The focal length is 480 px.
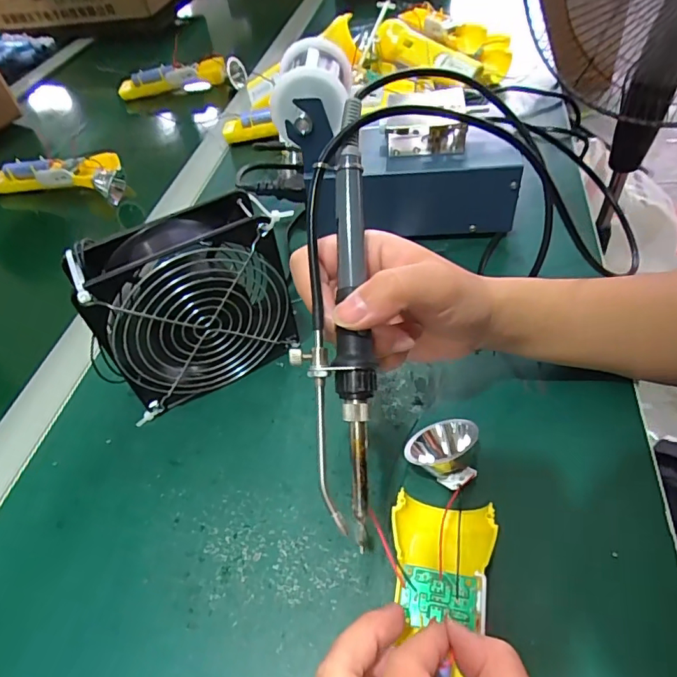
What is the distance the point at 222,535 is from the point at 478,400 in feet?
0.611

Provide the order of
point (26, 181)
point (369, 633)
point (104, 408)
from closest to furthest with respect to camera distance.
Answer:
1. point (369, 633)
2. point (104, 408)
3. point (26, 181)

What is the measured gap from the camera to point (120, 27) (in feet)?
2.921

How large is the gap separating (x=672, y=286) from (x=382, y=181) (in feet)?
0.731

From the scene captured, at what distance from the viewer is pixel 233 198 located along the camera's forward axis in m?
0.313

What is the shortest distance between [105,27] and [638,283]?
1.020 meters

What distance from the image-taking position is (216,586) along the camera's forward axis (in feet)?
0.882

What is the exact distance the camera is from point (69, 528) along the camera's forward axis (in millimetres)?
300

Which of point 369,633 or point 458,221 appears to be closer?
point 369,633

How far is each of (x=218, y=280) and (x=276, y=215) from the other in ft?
0.177

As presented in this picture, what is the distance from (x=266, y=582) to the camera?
0.268m

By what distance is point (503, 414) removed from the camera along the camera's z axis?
322mm

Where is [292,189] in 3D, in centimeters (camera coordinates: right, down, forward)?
(-4.0, -13.2, 42.7)

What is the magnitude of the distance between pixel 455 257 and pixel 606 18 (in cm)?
34.9

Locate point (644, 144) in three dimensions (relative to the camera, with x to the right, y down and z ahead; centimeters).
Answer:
(45.0, -28.6, 71.3)

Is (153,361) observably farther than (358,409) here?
Yes

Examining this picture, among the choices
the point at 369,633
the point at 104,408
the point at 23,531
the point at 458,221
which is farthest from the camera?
the point at 458,221

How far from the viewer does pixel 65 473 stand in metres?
0.325

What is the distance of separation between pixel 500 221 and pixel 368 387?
26.7 cm

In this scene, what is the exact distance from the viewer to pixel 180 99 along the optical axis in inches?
28.45

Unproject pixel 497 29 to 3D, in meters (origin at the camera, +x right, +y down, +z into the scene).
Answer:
(0.477, -0.926, 1.454)

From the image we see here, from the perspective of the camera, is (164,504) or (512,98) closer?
(164,504)

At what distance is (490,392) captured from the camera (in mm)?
333
